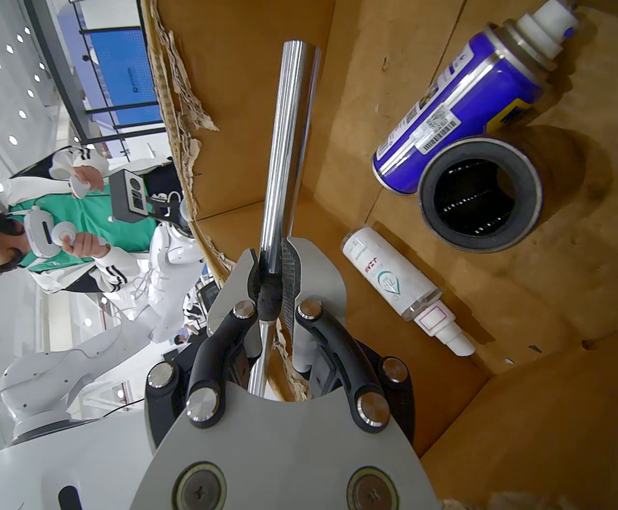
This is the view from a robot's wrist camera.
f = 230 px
1. Which is the far one, the steel rod at x=287, y=120 or pixel x=386, y=117?
Pixel x=386, y=117
2. How far is pixel x=72, y=327 from me, looking through this camera (cm)?
287.5 centimetres
3. From where the camera stands, is pixel x=308, y=347 or pixel x=381, y=89 closer?
Pixel x=308, y=347
4. Find out if pixel x=501, y=365 is farther than 30 centimetres from the camera
Nope
5. Taking depth into account, what's the distance between pixel x=386, y=117 and the steel rod at x=287, y=120 (cm)?
13.0 centimetres
6. Please identify which of pixel x=463, y=83 and pixel x=202, y=193 is nearest the camera.
Pixel x=463, y=83
